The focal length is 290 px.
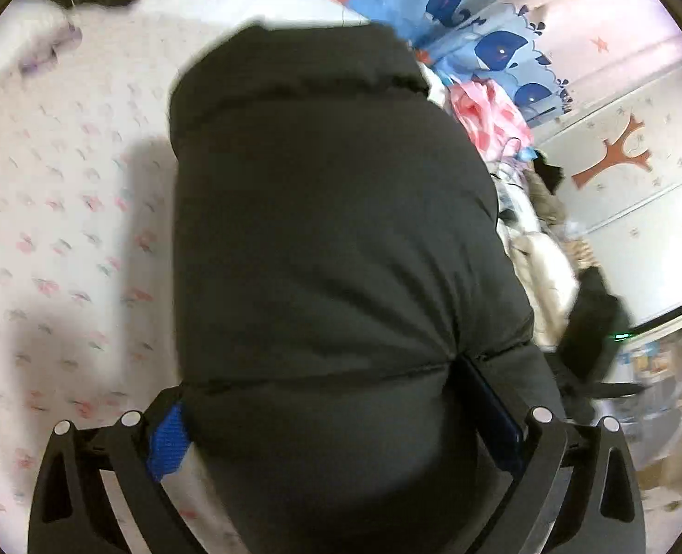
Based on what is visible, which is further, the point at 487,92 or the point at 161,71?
the point at 487,92

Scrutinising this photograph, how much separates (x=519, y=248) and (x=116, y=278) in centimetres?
76.9

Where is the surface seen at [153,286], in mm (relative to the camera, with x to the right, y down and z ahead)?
(-123, 6, 158)

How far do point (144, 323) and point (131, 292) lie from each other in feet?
0.072

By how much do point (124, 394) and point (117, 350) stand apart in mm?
27

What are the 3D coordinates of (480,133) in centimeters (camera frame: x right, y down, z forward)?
(40.4, -41.3, 67.8)

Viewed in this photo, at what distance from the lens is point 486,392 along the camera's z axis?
8.0cm

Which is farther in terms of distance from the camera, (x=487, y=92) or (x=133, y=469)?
(x=487, y=92)

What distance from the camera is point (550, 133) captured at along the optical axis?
1184 millimetres

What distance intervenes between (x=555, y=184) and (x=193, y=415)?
1.757m

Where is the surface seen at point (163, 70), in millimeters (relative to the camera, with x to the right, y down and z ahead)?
(-211, -247, 222)

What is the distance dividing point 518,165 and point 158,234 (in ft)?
3.574

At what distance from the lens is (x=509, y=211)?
0.739 m

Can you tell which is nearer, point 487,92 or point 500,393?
point 500,393

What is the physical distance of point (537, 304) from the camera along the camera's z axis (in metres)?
0.575

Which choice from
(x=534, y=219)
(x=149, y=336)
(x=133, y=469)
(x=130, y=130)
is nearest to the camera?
(x=133, y=469)

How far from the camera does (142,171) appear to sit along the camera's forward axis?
0.179 m

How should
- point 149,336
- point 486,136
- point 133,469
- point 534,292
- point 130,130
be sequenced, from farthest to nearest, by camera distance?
point 486,136, point 534,292, point 130,130, point 149,336, point 133,469

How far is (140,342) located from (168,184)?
0.412 feet

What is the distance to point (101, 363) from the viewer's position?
0.387ft

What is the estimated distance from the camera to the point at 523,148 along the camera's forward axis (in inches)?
32.07

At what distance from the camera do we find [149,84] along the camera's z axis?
206mm

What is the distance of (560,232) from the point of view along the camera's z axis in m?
0.774
